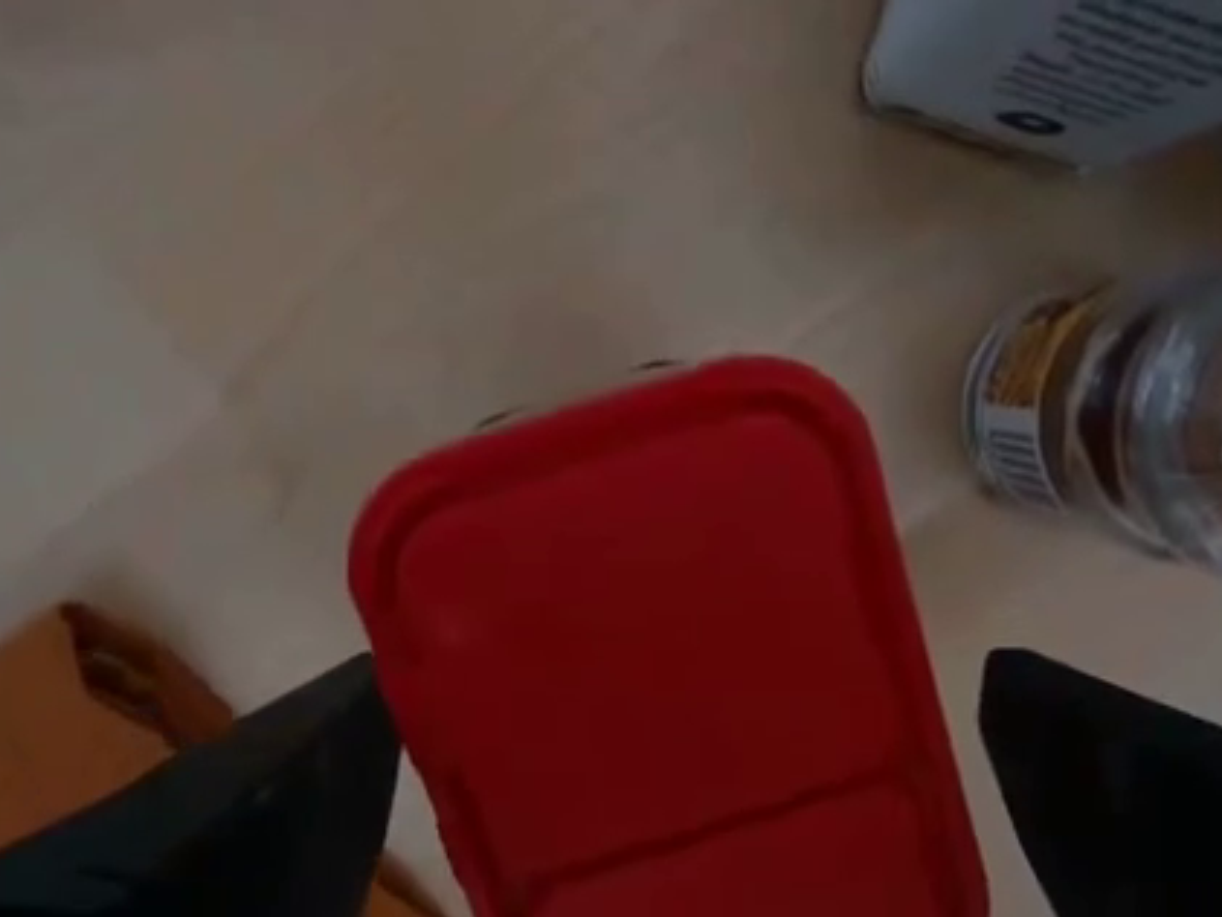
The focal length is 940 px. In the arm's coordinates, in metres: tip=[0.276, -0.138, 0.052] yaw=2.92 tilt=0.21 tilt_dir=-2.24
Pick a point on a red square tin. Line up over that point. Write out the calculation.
Red square tin: pixel (666, 697)
Where the gripper would land: (696, 694)
Error right in the image: about -0.007 m
Error up in the image: about 0.009 m
Image right, in the arm's axes = (cos(yaw), sin(yaw)) = (cos(2.92), sin(2.92)) = (-0.976, 0.220)
Image up, in the arm's axes = (-sin(yaw), cos(yaw)) = (-0.220, -0.976)
Move = error right * image right + error up * image up = -0.007 * (-0.976, 0.220) + 0.009 * (-0.220, -0.976) = (0.005, -0.010) m
Target = tip + move = (0.276, -0.138) + (0.005, -0.010) = (0.281, -0.148) m
Distance to move = sqrt(0.005^2 + (-0.010)^2) = 0.011 m
Lined up to begin with (within 0.02 m)? 0.011 < 0.02, so yes
